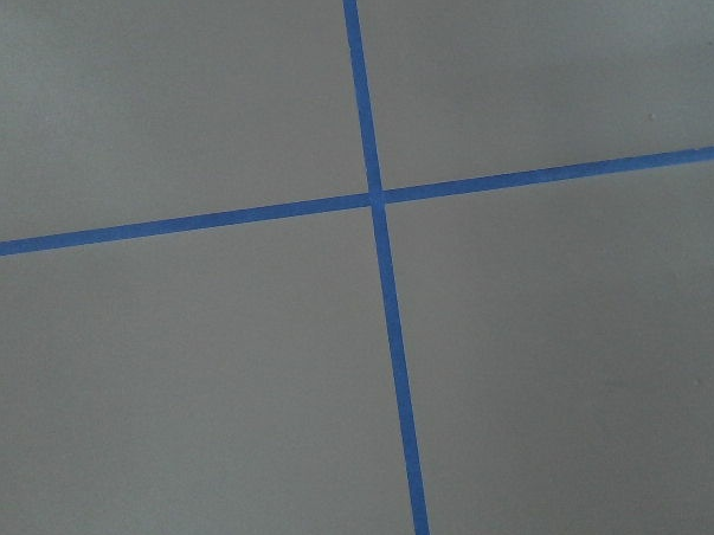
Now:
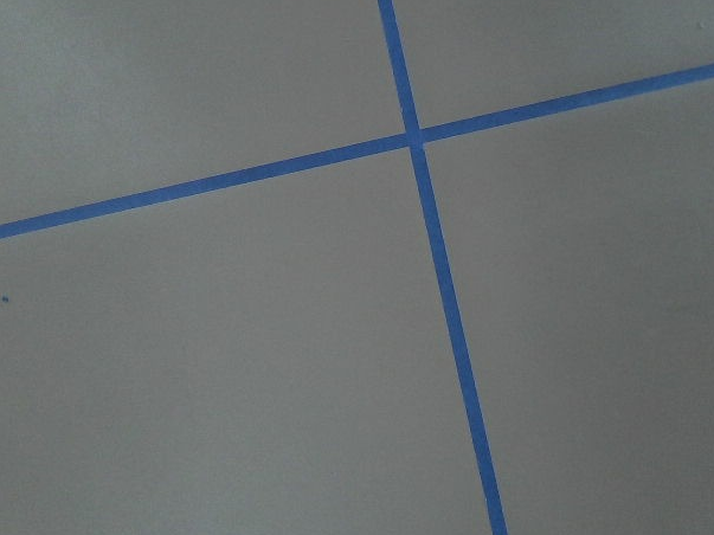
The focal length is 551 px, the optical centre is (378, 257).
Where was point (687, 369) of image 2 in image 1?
[619, 443]
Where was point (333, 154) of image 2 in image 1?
[296, 206]
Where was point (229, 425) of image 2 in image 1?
[169, 467]
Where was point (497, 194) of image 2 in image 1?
[452, 259]
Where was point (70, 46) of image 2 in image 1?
[46, 77]
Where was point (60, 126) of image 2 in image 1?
[28, 154]
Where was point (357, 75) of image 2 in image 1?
[326, 132]
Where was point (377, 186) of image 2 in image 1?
[336, 241]
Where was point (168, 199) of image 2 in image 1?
[129, 236]
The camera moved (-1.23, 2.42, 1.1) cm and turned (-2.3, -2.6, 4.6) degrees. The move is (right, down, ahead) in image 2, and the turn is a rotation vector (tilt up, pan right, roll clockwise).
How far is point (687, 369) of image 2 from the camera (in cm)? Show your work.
Match in image 1: (619, 443)
Lens distortion: small
With the camera's turn undone = (619, 443) rotated by (2.3, 2.6, -4.6) degrees = (660, 401)
Shift in y = 401 − 369 = 32 px
Pixels from centre = 401 − 257 = 144 px
Depth = (focal length × move down − pixels from centre × move ahead) / shift = (551 × 2.42 − 144 × 1.1) / 32 = (1333.42 − 158.4) / 32 = 1175.02 / 32 = 36.7 cm
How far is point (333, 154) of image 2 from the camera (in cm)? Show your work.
Match in image 1: (296, 206)
Lens distortion: small
With the camera's turn undone = (296, 206) rotated by (2.3, 2.6, -4.6) degrees = (316, 190)
Shift in y = 190 − 154 = 36 px
Pixels from centre = 190 − 257 = -67 px
Depth = (focal length × move down − pixels from centre × move ahead) / shift = (551 × 2.42 − (-67) × 1.1) / 36 = (1333.42 − (-73.7)) / 36 = 1407.12 / 36 = 39.1 cm
